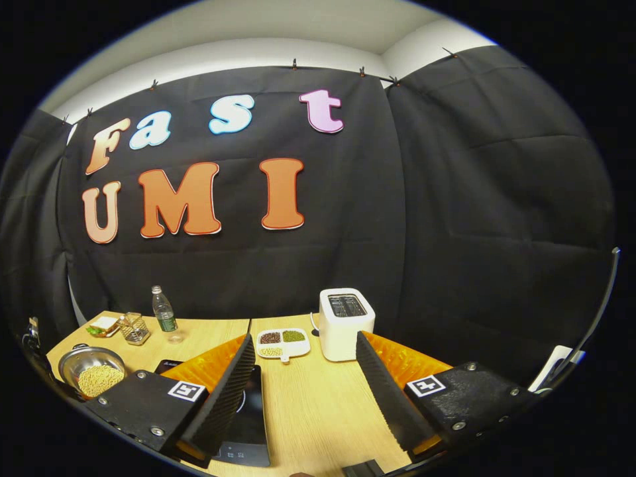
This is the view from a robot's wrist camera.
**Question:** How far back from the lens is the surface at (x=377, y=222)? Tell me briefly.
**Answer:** Roughly 0.820 meters from the viewpoint.

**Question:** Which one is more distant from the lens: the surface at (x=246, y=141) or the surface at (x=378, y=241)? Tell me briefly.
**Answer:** Probably the surface at (x=378, y=241).

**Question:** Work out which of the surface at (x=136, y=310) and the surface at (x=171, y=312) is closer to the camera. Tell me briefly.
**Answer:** Looks like the surface at (x=171, y=312).

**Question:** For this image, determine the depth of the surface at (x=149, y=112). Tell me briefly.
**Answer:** 0.544 meters or so.

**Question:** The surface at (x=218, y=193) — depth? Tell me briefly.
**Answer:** Its depth is about 0.680 meters.

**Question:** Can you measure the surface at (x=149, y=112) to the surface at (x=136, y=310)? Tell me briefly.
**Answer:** That's roughly 1.005 meters.

